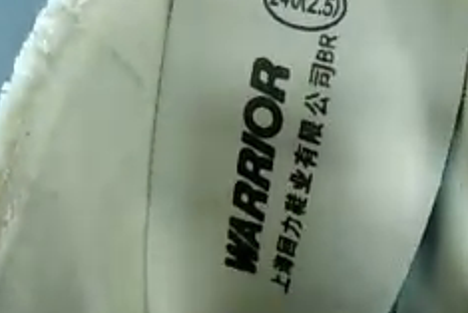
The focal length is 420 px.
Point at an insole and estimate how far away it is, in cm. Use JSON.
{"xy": [319, 32], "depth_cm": 7.9}
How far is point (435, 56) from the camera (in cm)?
7.5
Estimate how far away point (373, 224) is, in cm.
8.5
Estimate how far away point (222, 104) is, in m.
0.087
